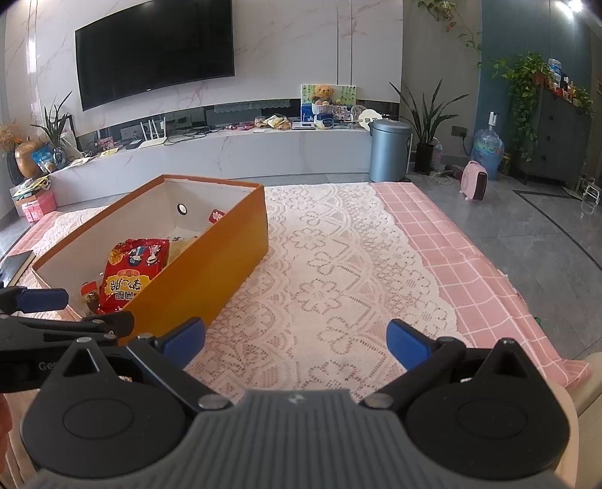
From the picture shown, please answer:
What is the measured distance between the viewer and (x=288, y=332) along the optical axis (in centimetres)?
32.8

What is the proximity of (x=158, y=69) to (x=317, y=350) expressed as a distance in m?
1.949

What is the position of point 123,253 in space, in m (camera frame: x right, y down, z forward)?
(-0.231, 0.000, 0.328)

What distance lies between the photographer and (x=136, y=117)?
165.3 centimetres

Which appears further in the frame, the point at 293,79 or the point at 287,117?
the point at 287,117

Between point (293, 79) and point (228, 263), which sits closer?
point (228, 263)

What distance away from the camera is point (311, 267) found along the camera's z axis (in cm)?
42.5

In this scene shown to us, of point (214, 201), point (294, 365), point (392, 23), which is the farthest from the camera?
point (392, 23)

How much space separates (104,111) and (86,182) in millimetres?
554

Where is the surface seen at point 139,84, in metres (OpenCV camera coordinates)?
(-1.059, -1.140, 1.440)

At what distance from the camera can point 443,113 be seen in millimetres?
1789

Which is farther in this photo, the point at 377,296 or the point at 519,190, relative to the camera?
the point at 519,190

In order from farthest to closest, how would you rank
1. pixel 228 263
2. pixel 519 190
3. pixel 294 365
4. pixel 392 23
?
pixel 519 190 → pixel 392 23 → pixel 228 263 → pixel 294 365

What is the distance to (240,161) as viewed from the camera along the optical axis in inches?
68.09

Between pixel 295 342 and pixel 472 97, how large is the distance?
248.2 cm

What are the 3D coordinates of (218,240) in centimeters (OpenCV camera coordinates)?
(-9.0, -1.4, 32.0)

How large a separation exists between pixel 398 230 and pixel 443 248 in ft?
0.305

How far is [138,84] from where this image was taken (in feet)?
4.713

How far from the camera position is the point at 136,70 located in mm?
1368

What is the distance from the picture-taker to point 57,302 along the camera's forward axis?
0.167m

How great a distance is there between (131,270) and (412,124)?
2.035 m

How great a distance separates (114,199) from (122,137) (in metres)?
0.502

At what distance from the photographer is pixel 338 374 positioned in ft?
0.920
